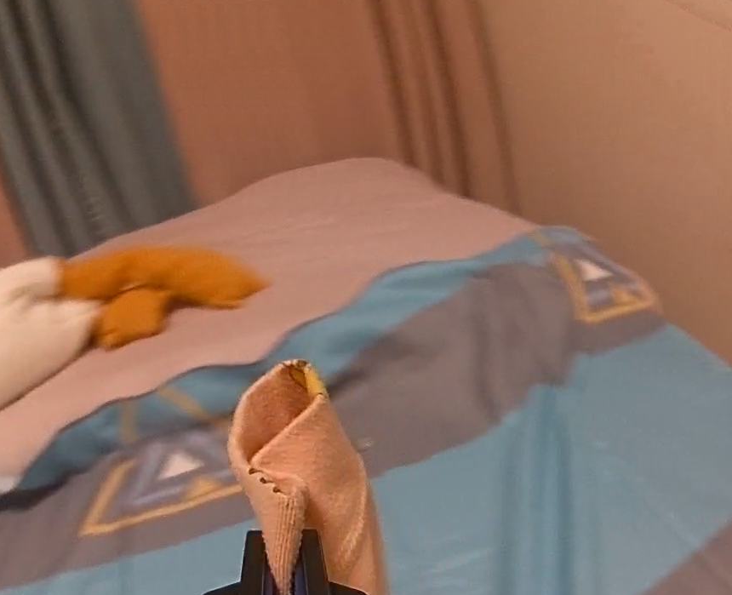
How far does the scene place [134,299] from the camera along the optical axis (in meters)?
0.706

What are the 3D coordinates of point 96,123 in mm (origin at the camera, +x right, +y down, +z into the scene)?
(-607, -446, 1089)

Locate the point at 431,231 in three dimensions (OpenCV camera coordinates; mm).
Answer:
(105, -108, 836)

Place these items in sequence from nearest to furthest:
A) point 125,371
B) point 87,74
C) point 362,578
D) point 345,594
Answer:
point 345,594, point 362,578, point 125,371, point 87,74

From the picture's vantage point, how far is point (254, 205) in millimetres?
1114

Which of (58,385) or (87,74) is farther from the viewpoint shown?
(87,74)

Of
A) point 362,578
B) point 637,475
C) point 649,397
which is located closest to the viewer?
point 362,578

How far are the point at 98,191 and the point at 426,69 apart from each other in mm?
889

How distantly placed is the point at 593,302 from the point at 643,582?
0.361m

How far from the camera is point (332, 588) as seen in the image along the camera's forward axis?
3.59 inches

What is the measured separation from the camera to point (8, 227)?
1.092 m

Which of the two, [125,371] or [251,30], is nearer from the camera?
[125,371]

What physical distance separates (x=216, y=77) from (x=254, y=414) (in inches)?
48.43

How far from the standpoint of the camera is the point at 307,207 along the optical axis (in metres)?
1.056

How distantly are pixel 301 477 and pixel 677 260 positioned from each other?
1147 millimetres

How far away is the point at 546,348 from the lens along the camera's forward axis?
0.538 meters

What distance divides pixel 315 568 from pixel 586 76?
1294 millimetres

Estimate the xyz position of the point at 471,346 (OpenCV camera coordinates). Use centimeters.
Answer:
(11.5, 4.9, 56.2)

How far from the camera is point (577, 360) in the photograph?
0.522 meters

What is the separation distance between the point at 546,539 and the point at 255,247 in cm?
72.4

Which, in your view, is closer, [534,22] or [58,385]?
[58,385]

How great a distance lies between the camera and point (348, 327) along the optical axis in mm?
574

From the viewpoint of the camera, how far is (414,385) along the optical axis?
549 mm
